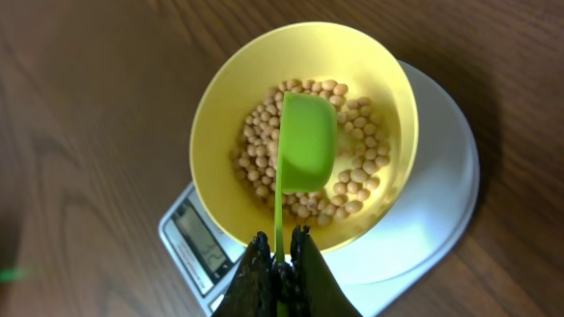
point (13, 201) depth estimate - 36.4 cm
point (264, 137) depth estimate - 19.3 cm
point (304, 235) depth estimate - 9.0 cm
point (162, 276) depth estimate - 26.4 cm
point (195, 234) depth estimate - 23.9 cm
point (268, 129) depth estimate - 19.4 cm
